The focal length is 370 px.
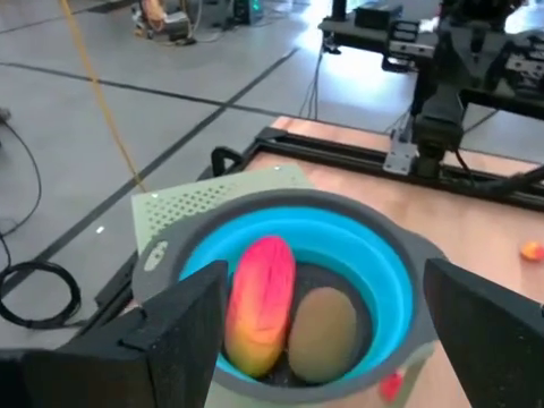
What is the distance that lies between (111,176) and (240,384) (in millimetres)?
2319

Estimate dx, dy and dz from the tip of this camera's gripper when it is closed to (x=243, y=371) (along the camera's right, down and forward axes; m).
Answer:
(-0.037, 0.105, 0.166)

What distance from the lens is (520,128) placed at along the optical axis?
2621 mm

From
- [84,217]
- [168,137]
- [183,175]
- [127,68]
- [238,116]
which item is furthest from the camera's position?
[127,68]

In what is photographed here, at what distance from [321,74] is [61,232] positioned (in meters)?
2.69

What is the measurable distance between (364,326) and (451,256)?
1.155 feet

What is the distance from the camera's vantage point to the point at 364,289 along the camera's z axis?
0.34 metres

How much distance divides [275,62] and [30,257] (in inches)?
116.70

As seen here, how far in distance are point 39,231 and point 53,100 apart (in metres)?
1.76

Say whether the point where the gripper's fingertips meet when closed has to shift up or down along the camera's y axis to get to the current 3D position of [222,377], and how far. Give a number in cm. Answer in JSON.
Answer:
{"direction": "down", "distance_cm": 8.5}

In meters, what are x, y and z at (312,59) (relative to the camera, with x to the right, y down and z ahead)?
(0.434, -1.542, 3.902)

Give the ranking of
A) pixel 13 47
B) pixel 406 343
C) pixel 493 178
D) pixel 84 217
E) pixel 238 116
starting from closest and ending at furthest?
pixel 406 343 < pixel 493 178 < pixel 84 217 < pixel 238 116 < pixel 13 47

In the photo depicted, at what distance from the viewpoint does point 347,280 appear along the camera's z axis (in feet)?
1.16

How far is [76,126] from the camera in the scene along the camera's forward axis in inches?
111.04

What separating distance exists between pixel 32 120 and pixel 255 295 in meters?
3.25

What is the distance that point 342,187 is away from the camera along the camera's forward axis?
2.442 ft

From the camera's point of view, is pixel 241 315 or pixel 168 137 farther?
pixel 168 137

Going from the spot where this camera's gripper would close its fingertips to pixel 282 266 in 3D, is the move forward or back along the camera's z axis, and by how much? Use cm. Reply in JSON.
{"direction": "forward", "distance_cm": 20.7}

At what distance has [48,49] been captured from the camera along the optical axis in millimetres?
4264

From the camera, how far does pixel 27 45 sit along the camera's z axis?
14.293 ft

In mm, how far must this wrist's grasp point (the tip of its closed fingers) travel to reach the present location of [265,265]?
208

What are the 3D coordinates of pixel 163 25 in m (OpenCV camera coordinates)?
(-1.334, -2.212, 4.609)

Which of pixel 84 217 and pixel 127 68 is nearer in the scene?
pixel 84 217

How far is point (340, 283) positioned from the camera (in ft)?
1.16

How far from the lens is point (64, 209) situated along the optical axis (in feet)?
6.72

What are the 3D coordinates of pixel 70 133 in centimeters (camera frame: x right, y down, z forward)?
(-146.4, -51.7, 274.1)
